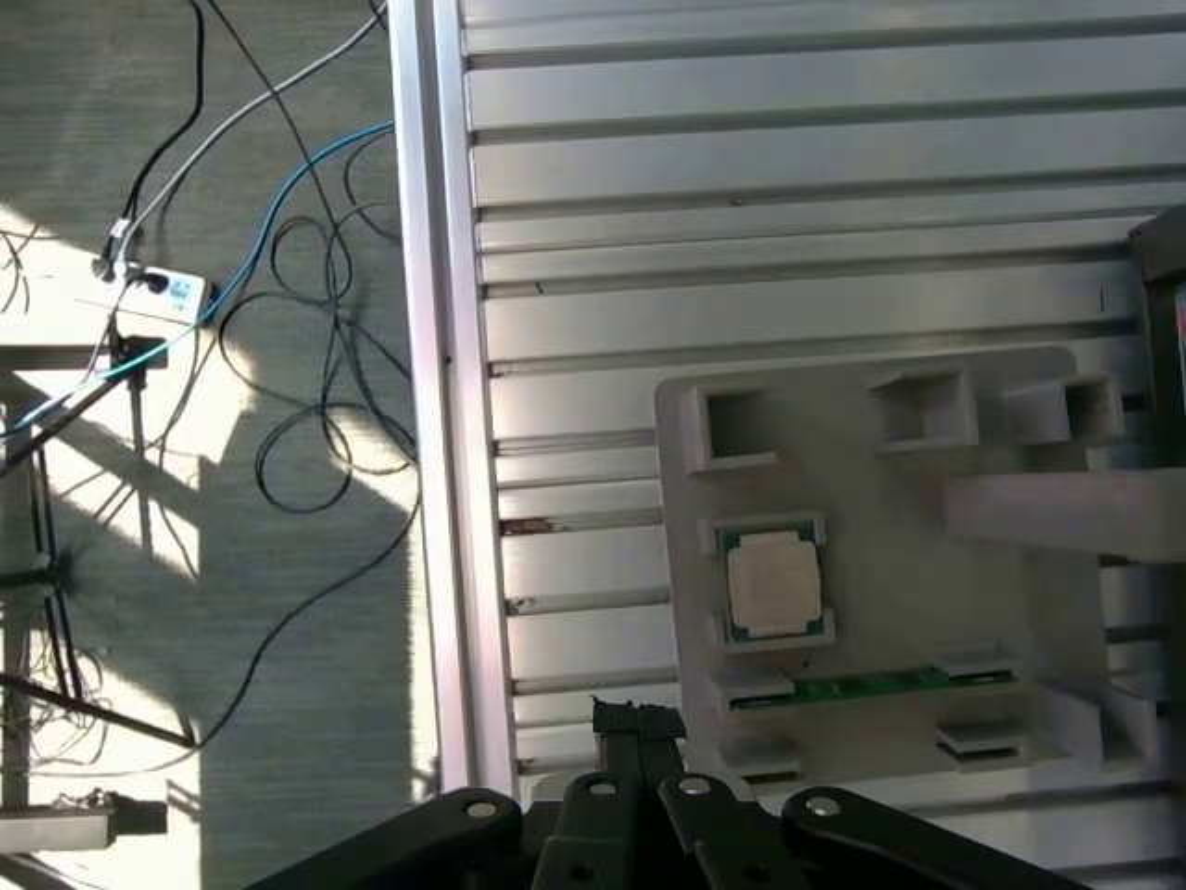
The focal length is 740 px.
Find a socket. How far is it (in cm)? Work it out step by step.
Location: (178, 301)
Opposite edges: (93, 278), (204, 302)
Span in pixels = √((204 − 93)² + (302 − 278)²) = 114 px
Actual span ≈ 17.9 cm
Depth = focal length × actual span / span in pixels = 740 × 17.9 / 114 = 116.2 cm
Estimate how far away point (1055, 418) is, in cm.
33.3
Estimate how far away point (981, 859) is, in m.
0.096
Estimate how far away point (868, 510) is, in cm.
36.4
